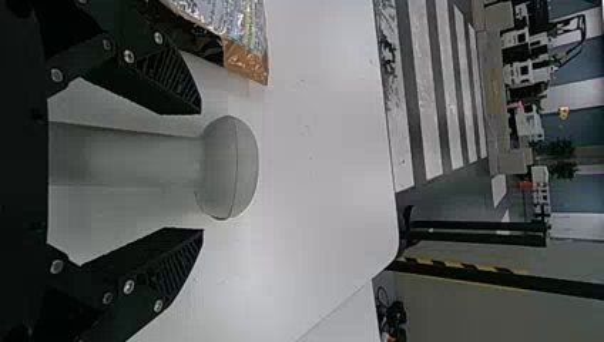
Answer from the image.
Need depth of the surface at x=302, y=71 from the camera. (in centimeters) Its depth is about 35.3 centimeters.
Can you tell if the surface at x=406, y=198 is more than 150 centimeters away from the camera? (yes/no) yes
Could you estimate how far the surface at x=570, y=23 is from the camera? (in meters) I'd estimate 9.008 meters.
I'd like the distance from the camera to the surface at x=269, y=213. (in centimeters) It's about 29.9 centimeters away.
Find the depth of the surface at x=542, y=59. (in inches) I'd say 299.6 inches.
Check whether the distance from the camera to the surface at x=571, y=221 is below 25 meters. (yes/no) yes
